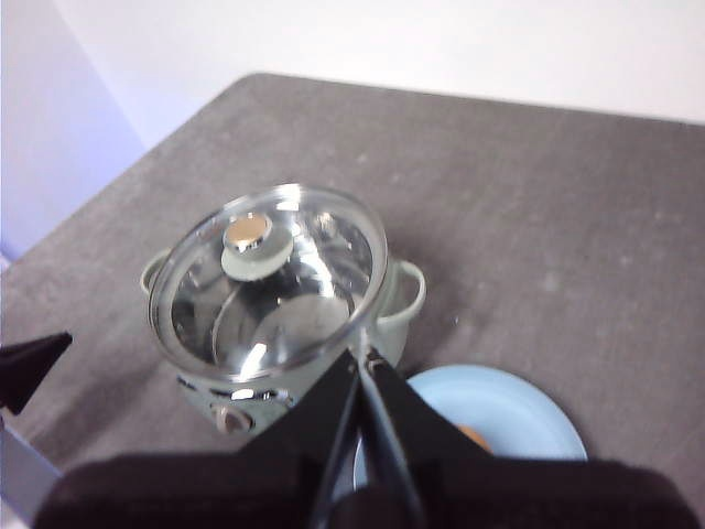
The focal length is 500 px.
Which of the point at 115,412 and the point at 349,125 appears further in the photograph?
the point at 349,125

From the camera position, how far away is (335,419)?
0.090 m

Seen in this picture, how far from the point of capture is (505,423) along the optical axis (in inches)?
18.47

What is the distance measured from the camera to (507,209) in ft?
2.135

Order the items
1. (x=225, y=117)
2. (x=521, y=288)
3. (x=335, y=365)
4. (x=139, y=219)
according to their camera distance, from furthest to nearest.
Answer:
(x=225, y=117)
(x=139, y=219)
(x=521, y=288)
(x=335, y=365)

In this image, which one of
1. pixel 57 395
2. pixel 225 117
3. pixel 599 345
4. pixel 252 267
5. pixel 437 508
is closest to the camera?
pixel 437 508

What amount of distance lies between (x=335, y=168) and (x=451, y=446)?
73.8 cm

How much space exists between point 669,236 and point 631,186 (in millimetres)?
90

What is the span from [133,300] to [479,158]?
53.4cm

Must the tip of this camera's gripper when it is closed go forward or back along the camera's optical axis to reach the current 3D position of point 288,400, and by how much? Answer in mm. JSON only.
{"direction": "forward", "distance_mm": 298}

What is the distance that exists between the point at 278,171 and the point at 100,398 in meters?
0.423

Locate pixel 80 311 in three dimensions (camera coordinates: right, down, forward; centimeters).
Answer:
(-39.5, 6.8, 70.2)

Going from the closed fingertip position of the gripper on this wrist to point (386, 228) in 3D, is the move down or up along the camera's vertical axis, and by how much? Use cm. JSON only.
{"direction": "up", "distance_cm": 7.3}

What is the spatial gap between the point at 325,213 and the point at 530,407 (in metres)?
0.282

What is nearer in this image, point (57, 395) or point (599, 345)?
point (599, 345)

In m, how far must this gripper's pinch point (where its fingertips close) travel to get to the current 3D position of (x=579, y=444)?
0.367

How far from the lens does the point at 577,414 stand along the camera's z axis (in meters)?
0.464

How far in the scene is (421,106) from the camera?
33.73 inches

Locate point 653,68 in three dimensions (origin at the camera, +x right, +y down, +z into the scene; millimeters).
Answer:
(391, -260, 666)

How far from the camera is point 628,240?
1.892 ft

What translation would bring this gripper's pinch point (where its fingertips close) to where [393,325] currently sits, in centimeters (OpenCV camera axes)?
(2.9, 3.0, 30.5)

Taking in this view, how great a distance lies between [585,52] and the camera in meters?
0.699

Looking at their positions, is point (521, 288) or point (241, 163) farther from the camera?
point (241, 163)

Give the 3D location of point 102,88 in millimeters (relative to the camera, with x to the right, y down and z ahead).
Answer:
(-767, -518, 1481)

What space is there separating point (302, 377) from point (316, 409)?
33.7 cm

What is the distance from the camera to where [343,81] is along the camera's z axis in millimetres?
979

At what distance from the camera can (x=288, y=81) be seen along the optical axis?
103.0cm
